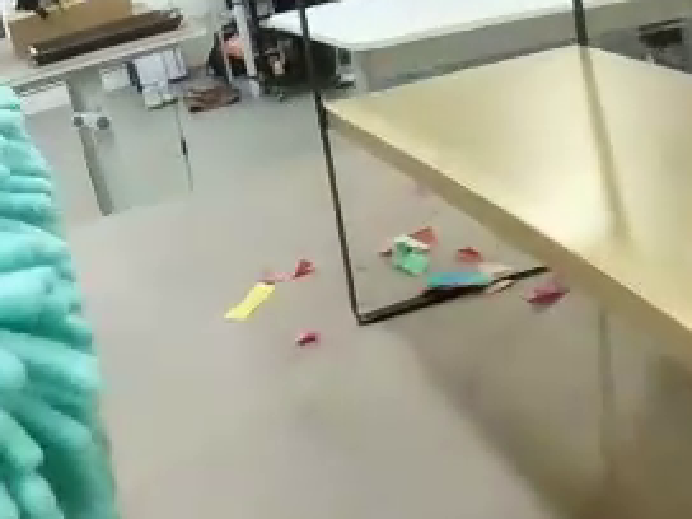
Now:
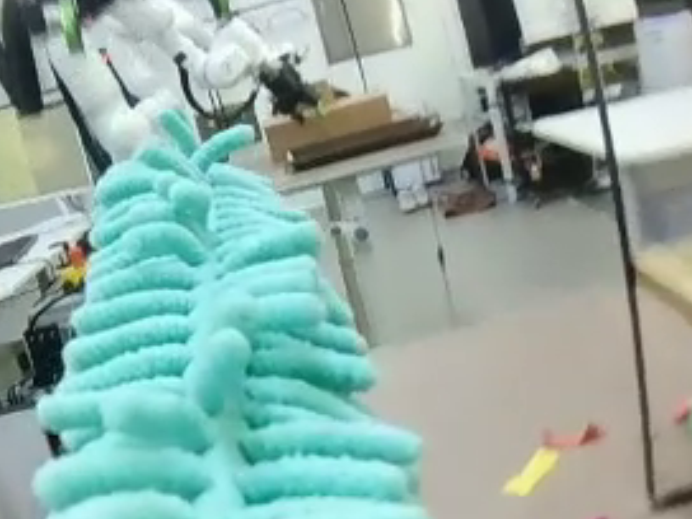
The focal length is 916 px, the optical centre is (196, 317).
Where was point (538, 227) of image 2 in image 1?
[279, 117]
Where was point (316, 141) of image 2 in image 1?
[59, 35]
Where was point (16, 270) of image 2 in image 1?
out of view
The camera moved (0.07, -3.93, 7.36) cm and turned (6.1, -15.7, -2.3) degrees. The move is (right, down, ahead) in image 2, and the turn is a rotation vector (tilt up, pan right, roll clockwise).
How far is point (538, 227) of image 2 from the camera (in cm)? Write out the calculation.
Same point in image 1: (279, 117)
Lens distortion: too large to triangulate
Estimated depth ≈ 435.4 cm
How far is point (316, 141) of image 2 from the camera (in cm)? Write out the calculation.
Same point in image 1: (59, 35)
Lens distortion: too large to triangulate
Estimated depth ≈ 231.4 cm
